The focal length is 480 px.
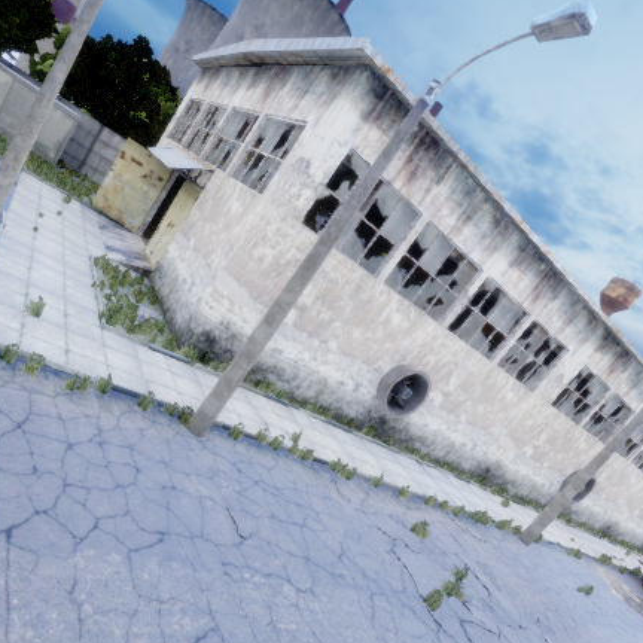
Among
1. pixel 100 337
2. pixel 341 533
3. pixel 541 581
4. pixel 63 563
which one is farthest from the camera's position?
pixel 541 581

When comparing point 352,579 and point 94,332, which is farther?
point 94,332

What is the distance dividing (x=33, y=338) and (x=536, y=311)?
19.6 m

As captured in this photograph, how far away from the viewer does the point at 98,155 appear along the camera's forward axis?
31249mm

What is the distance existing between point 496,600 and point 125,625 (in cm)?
1145

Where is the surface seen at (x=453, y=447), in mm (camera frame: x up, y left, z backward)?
(-6102, -6223, -23625)

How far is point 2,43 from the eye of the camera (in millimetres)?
23097

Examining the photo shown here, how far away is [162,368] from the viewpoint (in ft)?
41.9

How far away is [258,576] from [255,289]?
891 cm

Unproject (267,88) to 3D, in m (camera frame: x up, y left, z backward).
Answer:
(8.97, 2.19, -18.62)

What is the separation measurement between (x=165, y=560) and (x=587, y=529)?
3539 cm

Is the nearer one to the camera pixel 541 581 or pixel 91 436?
pixel 91 436

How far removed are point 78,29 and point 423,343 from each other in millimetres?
15197

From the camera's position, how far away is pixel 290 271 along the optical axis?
1525cm

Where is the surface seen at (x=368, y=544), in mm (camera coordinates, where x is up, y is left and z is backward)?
(-5427, -1092, -11593)

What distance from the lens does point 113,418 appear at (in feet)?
29.9

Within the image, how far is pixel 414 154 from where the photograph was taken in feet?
50.8

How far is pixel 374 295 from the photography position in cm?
1723

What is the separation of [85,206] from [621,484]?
3821cm

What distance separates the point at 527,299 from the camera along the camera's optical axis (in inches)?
831

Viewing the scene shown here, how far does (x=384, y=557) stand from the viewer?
11.5 metres

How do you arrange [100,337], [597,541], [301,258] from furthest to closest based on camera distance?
[597,541], [301,258], [100,337]

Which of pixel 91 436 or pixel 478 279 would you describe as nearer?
pixel 91 436
